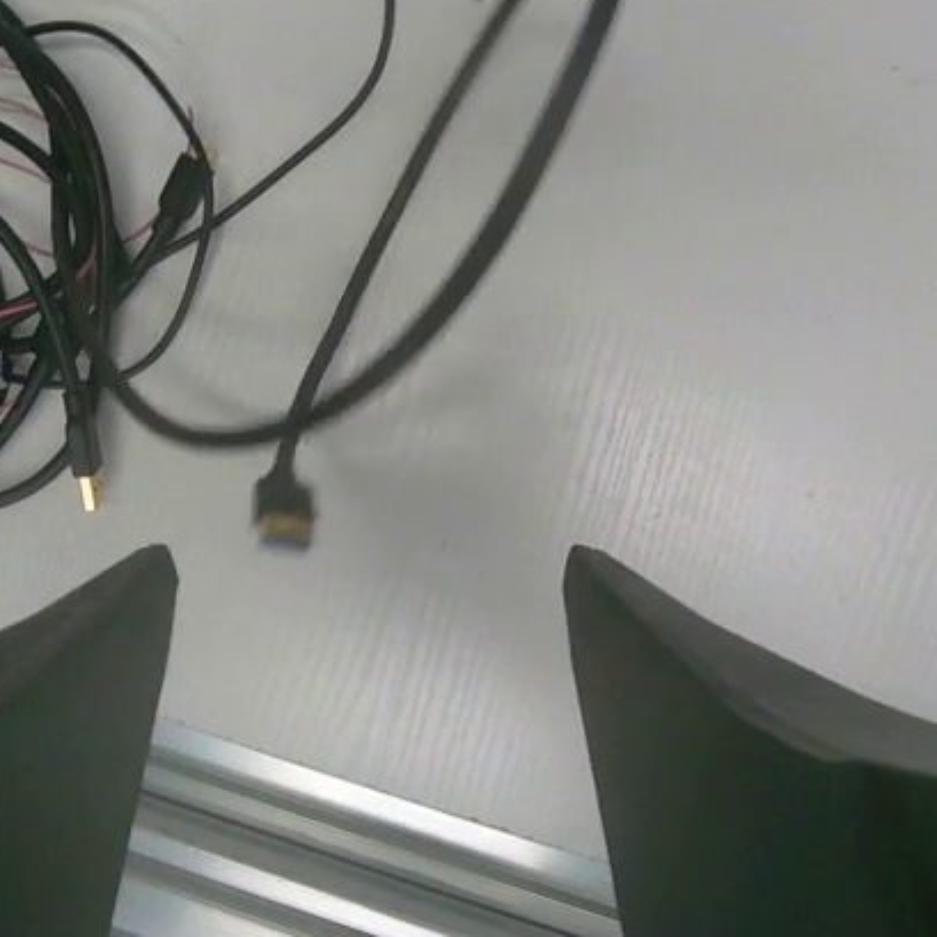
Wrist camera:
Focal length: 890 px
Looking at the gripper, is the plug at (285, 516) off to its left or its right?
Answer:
left
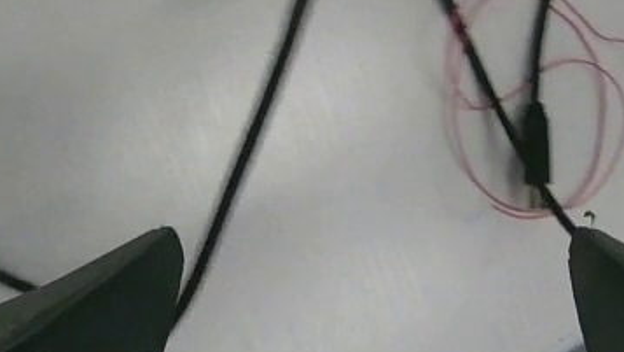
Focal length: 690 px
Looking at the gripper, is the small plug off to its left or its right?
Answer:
right
